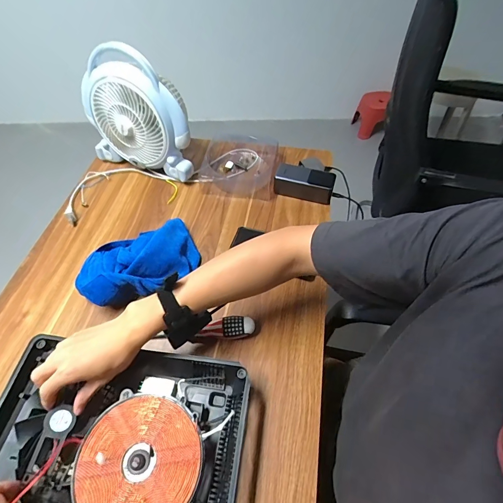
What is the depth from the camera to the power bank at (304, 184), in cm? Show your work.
Edges: (274, 177), (333, 190)
True span across the view ~ 13.6 cm
Span in pixels = sqrt((333 - 274)**2 + (190 - 177)**2) = 60 px
Focal length ~ 320 px
Depth = focal length * true span / span in pixels = 320 * 13.6 / 60 = 72.5 cm
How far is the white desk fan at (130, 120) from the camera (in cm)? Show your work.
Edges: (99, 44), (187, 181)
True span across the view ~ 36.4 cm
Span in pixels = sqrt((187 - 99)**2 + (181 - 44)**2) = 163 px
Depth = focal length * true span / span in pixels = 320 * 36.4 / 163 = 71.5 cm
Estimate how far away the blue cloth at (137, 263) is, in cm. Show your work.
Edges: (78, 292), (193, 239)
True span across the view ~ 23.3 cm
Span in pixels = sqrt((193 - 78)**2 + (292 - 239)**2) = 127 px
Depth = focal length * true span / span in pixels = 320 * 23.3 / 127 = 58.7 cm
